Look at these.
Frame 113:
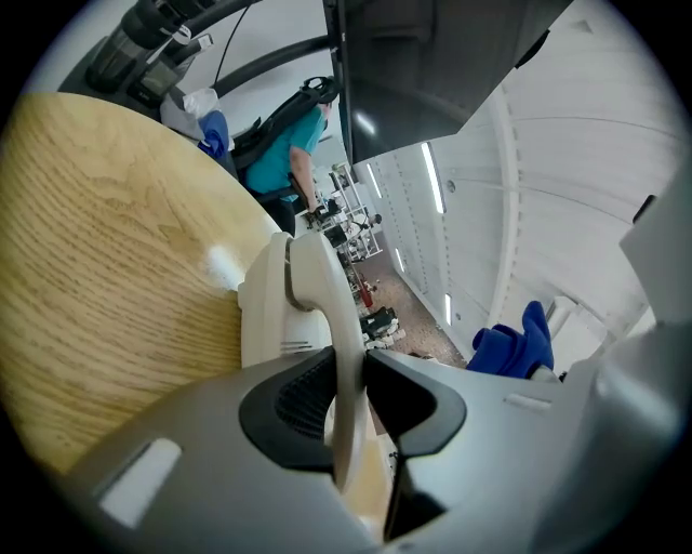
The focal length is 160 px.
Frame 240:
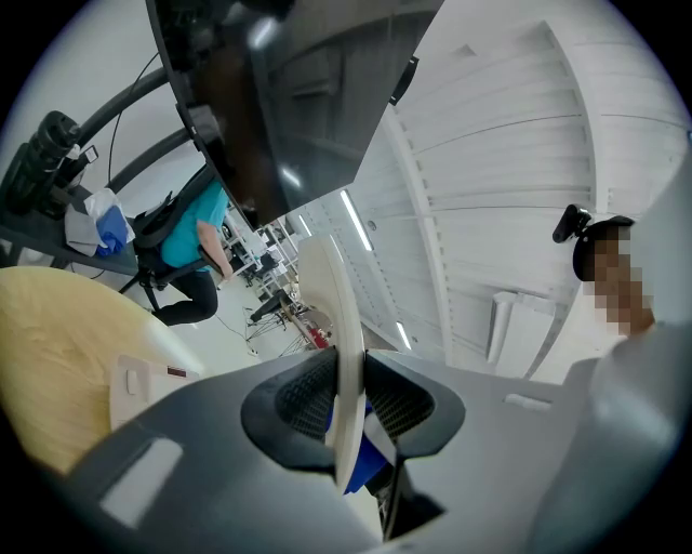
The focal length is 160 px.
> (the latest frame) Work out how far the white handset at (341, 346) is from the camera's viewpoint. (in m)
Around 0.10 m
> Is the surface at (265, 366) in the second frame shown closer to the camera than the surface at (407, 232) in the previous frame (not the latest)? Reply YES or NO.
YES
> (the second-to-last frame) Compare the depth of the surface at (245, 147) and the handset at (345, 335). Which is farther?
The surface at (245, 147)
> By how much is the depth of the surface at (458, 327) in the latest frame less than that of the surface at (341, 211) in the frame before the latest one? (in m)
1.31 m
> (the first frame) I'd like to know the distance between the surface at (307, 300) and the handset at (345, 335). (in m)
Around 0.03 m
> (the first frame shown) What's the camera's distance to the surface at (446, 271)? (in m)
Around 3.74 m
